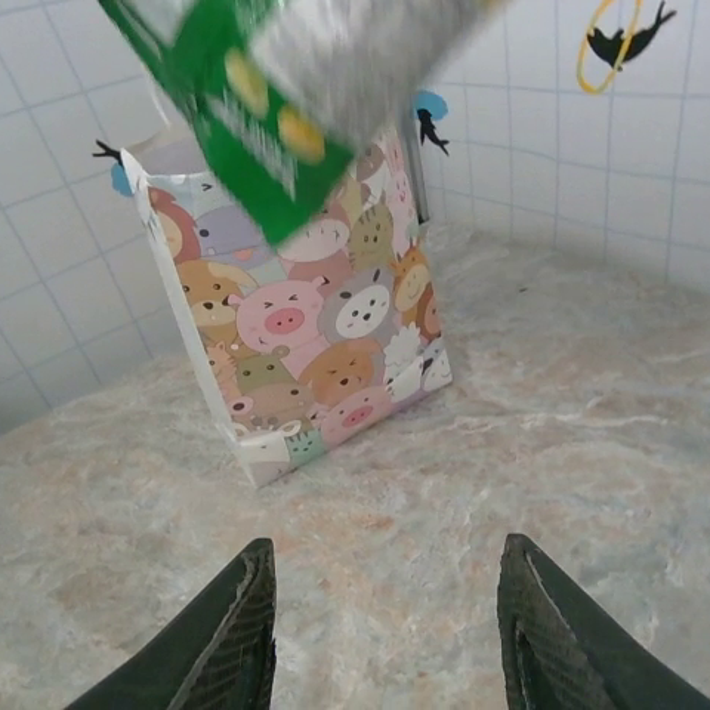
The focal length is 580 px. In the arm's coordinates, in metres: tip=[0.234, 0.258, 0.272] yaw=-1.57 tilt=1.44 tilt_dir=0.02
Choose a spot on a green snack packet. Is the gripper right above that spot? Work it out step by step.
Green snack packet: at (269, 104)
Spot straight below the gripper: below the picture
Error right in the picture ≈ -0.028 m
Error up in the picture ≈ 0.141 m
Picture right, in the arm's axes = (cos(yaw), sin(yaw)) = (cos(-1.57), sin(-1.57)) = (0.001, -1.000)
Picture up, in the arm's axes = (-sin(yaw), cos(yaw)) = (1.000, 0.001)
Move = error right * picture right + error up * picture up = -0.028 * (0.001, -1.000) + 0.141 * (1.000, 0.001) = (0.141, 0.028) m
Goal = tip + move = (0.234, 0.258) + (0.141, 0.028) = (0.375, 0.286) m
Length of the move = sqrt(0.141^2 + 0.028^2) = 0.144 m
Lined up (within 0.02 m)? 0.144 >= 0.02, so no
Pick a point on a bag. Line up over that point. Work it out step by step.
Bag: at (320, 348)
Spot straight below the gripper: below the picture
Error right in the picture ≈ -0.078 m
Error up in the picture ≈ 0.313 m
Picture right, in the arm's axes = (cos(yaw), sin(yaw)) = (cos(-1.57), sin(-1.57)) = (0.001, -1.000)
Picture up, in the arm's axes = (-sin(yaw), cos(yaw)) = (1.000, 0.001)
Move = error right * picture right + error up * picture up = -0.078 * (0.001, -1.000) + 0.313 * (1.000, 0.001) = (0.313, 0.078) m
Goal = tip + move = (0.234, 0.258) + (0.313, 0.078) = (0.547, 0.336) m
Length of the move = sqrt(0.313^2 + 0.078^2) = 0.323 m
Lined up before the move (within 0.02 m)? 0.323 >= 0.02, so no
